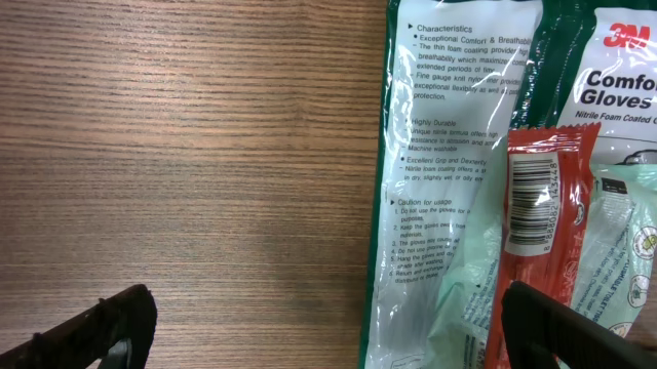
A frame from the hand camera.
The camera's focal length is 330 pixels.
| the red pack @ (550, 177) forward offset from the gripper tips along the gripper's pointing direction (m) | 0.019 |
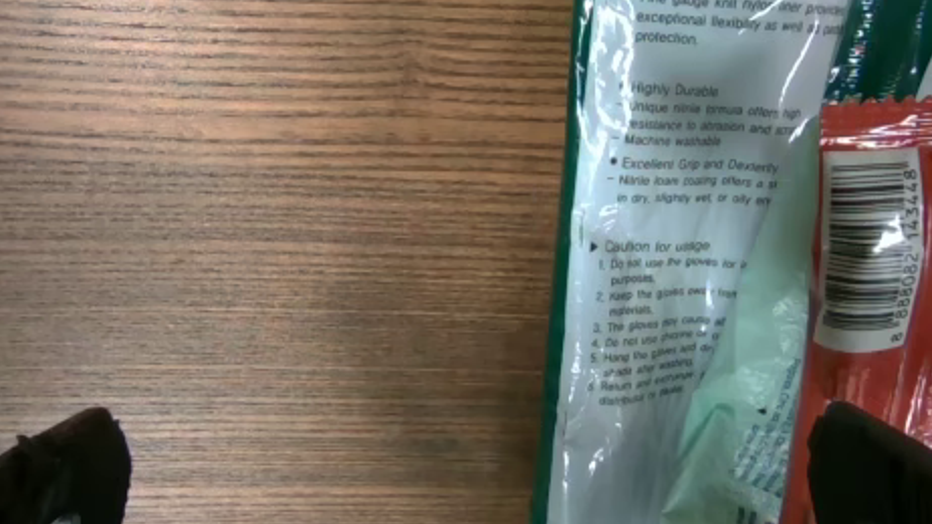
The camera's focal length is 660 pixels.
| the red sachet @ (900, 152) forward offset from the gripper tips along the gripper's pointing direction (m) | 0.020 |
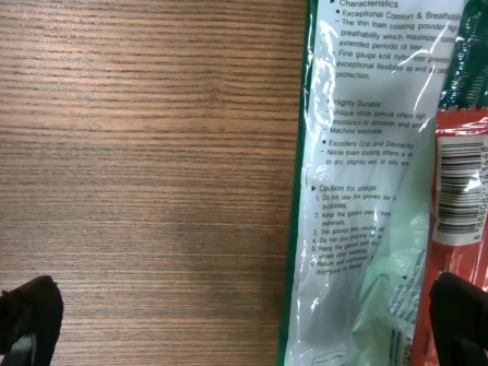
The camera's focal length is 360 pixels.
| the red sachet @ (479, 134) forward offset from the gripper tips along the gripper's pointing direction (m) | 0.021 |
